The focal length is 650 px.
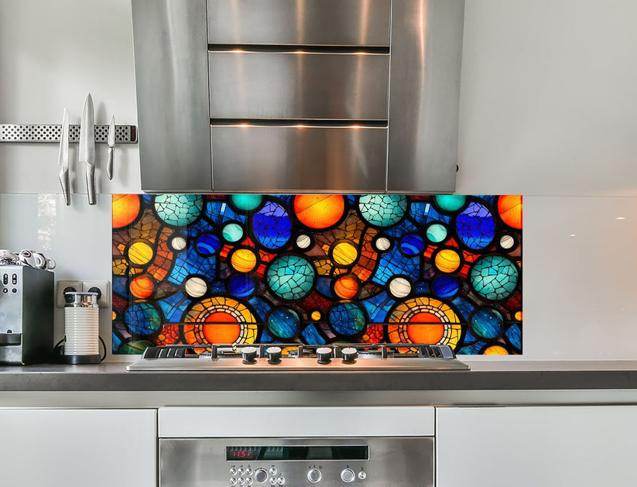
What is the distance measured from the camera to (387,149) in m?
1.97

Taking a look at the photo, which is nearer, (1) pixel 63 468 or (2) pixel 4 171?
(1) pixel 63 468

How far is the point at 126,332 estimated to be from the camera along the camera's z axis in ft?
6.72

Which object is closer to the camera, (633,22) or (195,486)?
(195,486)

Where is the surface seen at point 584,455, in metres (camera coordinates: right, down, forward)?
(0.63, 0.50, 1.55)

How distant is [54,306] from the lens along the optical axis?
6.64ft

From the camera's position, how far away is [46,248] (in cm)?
205

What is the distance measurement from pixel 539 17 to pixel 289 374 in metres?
1.46

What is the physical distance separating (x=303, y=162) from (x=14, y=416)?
104 centimetres

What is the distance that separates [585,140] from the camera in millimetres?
2143

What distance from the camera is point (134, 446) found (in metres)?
1.50

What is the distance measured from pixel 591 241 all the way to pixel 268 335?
3.59ft

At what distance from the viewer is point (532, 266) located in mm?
2112

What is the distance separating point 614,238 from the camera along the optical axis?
7.02ft

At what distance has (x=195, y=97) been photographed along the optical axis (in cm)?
192

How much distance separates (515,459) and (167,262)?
1.17 metres

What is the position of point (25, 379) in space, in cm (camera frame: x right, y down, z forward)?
(-68, 31, 148)

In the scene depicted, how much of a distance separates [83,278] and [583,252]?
162cm

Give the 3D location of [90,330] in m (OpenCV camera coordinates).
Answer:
(-0.67, 0.26, 1.90)

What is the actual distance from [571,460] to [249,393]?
778 millimetres

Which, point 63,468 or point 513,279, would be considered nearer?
point 63,468
